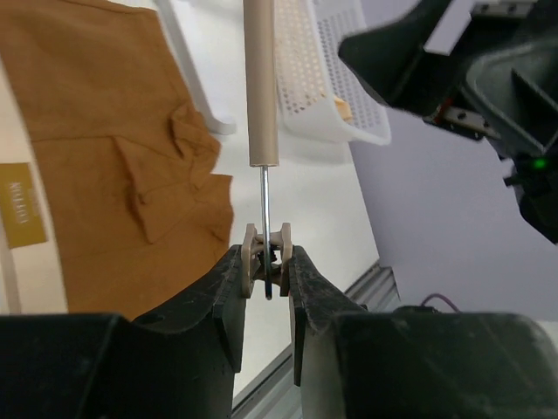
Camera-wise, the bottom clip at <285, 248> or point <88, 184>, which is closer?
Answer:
The bottom clip at <285, 248>.
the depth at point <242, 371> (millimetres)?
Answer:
Around 76 millimetres.
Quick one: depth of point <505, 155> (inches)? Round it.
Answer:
Around 13 inches.
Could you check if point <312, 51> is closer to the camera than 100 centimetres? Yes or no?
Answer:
Yes.
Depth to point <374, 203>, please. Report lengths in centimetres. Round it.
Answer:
Around 81 centimetres.
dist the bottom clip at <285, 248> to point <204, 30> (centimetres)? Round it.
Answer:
Around 41 centimetres.
